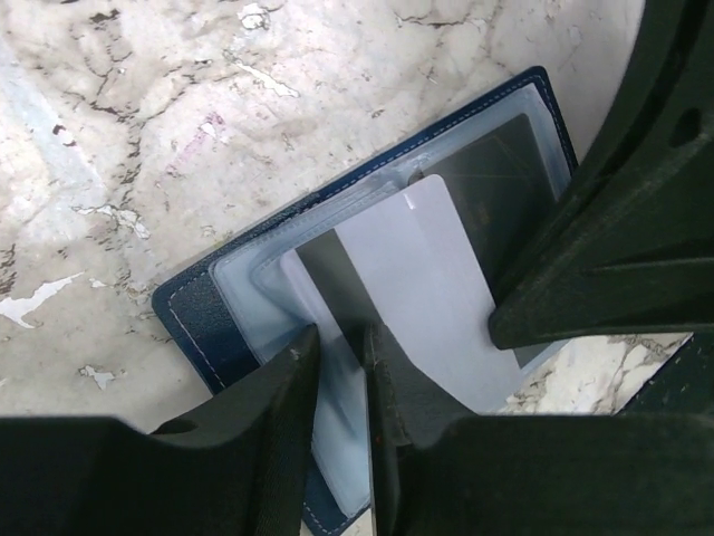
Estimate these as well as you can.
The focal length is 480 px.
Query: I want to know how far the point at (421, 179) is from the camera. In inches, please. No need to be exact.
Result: approximately 6 in
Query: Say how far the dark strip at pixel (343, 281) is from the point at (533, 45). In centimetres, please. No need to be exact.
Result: approximately 12 cm
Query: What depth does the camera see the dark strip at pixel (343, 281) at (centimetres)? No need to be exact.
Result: approximately 15 cm
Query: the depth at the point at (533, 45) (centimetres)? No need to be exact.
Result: approximately 18 cm
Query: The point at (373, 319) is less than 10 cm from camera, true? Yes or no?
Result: no
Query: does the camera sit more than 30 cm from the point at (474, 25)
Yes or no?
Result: no
